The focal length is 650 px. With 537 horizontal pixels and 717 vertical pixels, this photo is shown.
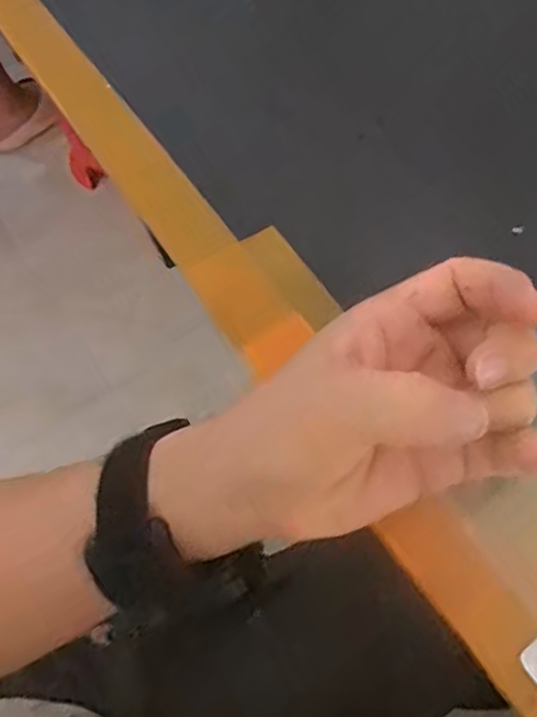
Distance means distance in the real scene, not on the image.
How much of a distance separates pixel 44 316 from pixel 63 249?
14.2cm

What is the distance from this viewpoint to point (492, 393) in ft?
0.696

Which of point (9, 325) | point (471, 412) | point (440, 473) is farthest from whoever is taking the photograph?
point (9, 325)

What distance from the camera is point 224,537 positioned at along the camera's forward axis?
25.3cm

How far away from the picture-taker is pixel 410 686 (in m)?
0.472

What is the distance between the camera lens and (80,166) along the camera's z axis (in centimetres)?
134.8

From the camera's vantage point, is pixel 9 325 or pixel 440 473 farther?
pixel 9 325

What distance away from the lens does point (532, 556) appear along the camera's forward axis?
0.246 meters

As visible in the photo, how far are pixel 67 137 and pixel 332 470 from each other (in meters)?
1.362

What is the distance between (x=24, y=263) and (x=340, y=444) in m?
1.329

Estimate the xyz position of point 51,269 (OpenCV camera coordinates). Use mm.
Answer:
(-436, -190, 1378)

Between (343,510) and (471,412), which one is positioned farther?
(343,510)

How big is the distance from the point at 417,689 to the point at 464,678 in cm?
3.3

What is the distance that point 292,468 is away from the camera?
21.2 centimetres

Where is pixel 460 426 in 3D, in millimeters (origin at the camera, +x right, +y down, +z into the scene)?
(61, 21, 204)

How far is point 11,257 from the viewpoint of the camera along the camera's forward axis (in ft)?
4.600

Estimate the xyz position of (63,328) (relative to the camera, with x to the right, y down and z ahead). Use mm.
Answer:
(-416, -71, 1408)

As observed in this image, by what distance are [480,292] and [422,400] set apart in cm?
4.7

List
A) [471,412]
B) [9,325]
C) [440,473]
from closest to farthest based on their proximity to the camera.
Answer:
[471,412] < [440,473] < [9,325]

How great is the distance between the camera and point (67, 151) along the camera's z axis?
140.7cm

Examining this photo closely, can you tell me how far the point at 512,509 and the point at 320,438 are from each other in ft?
0.312

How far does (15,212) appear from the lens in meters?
1.438

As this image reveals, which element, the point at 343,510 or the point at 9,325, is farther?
the point at 9,325
